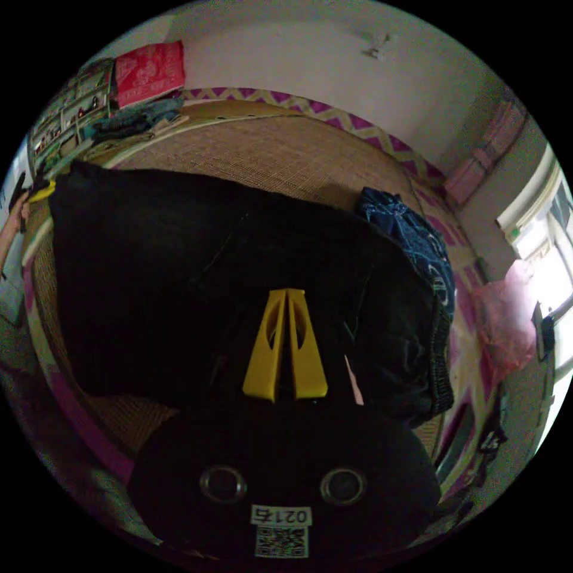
Depth reading at point (290, 238) in centimeters?
About 27.5 centimeters

How far away from the viewer does point (233, 245) sit in centimeters?
About 25.0 centimeters

the depth at point (303, 149) in centimeters?
About 59.0 centimeters

